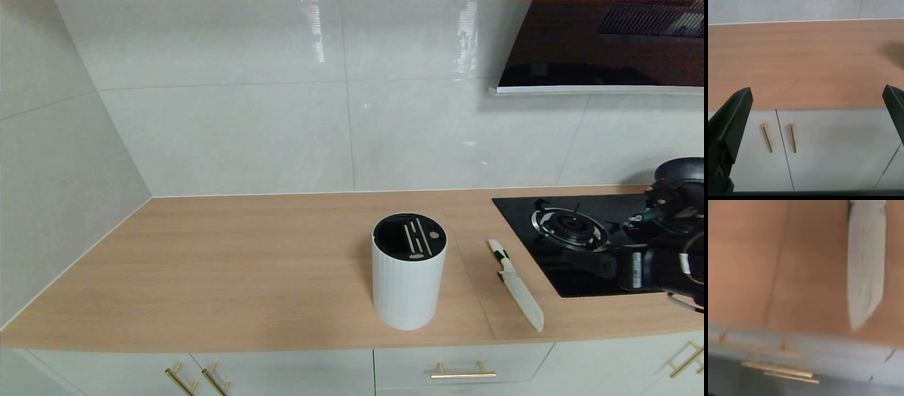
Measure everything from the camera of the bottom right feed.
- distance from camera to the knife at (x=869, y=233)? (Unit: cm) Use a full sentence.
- The z-distance from the camera to the knife at (x=869, y=233) is 42.3 cm.
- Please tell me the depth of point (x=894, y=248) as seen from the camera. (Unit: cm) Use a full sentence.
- From the viewpoint of this photo, point (x=894, y=248) is 43.0 cm away.
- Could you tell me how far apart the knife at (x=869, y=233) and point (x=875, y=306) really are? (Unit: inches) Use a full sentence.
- Point (x=875, y=306) lies at a distance from the knife at (x=869, y=233) of about 3.5 in.
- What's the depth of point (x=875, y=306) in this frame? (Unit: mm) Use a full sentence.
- Point (x=875, y=306) sits 399 mm from the camera.
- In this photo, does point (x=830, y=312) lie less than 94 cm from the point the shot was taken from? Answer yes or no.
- Yes
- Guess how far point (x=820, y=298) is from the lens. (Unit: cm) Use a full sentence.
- In this image, the depth of point (x=820, y=298) is roughly 41.9 cm.
